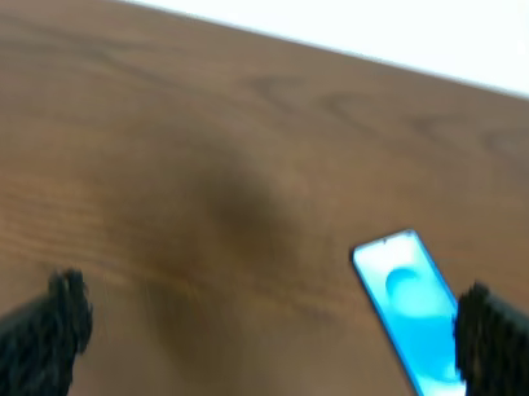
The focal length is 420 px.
Which way should I jog the tool to line it up with the phone at (408, 291), left or right?

right

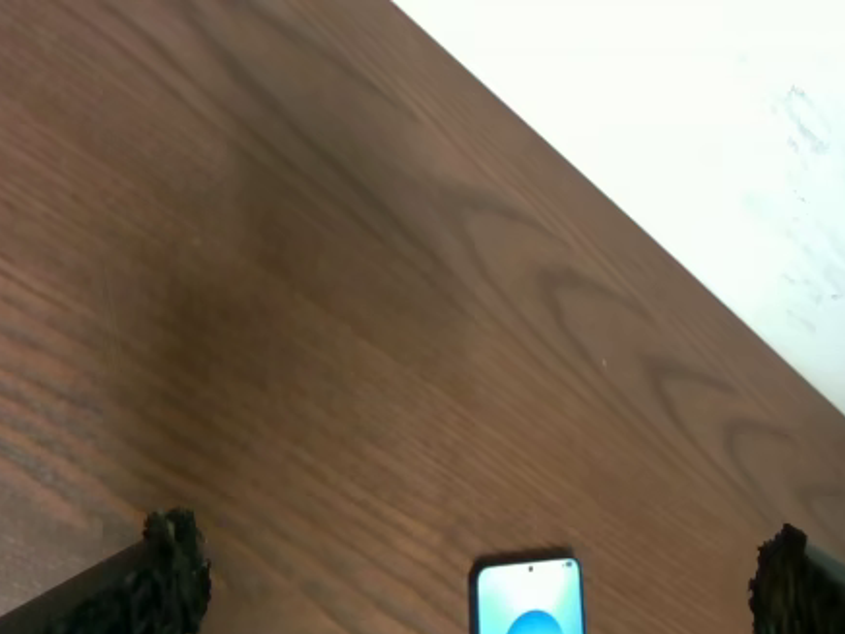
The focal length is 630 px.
Which way should I jog the tool to line it up with the phone at (528, 629), left or right?

right

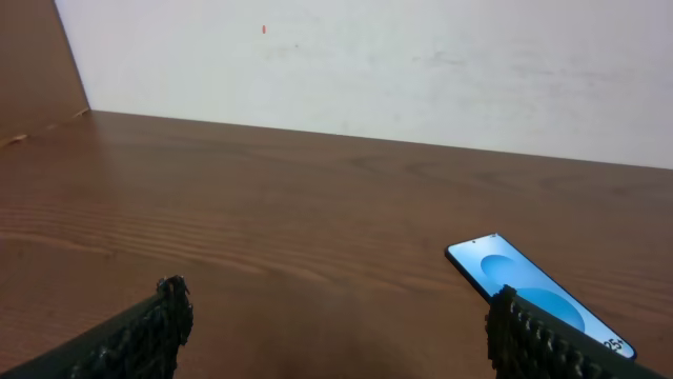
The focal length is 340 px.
Which way should I jog the tool to line it up with the phone at (487, 259), left or right?

right

